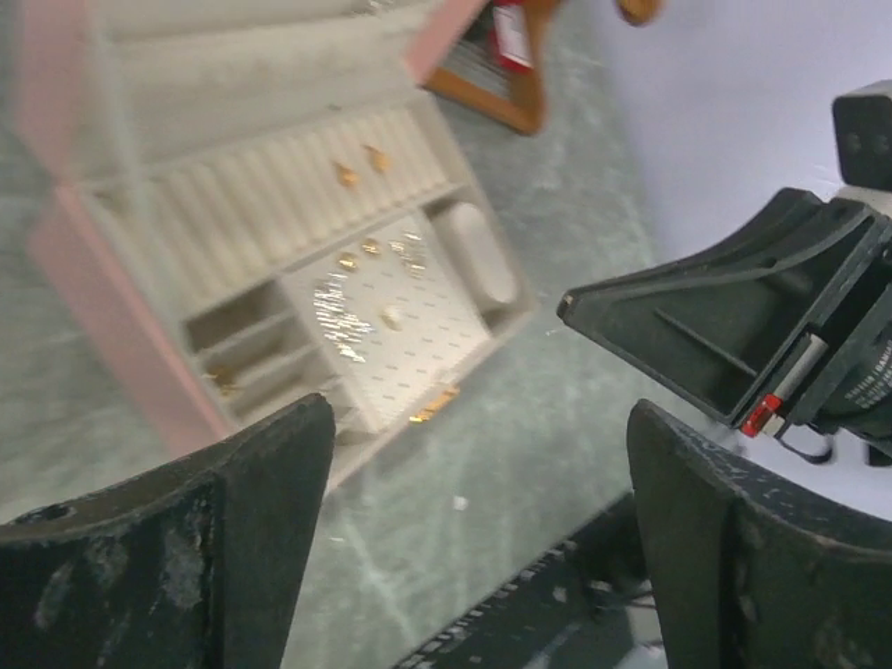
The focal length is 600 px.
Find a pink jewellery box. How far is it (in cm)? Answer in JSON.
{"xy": [268, 247], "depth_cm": 30.4}
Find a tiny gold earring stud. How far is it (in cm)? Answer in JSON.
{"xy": [346, 174], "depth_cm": 34.8}
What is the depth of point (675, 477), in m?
0.11
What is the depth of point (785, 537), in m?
0.07
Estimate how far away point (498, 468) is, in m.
0.48
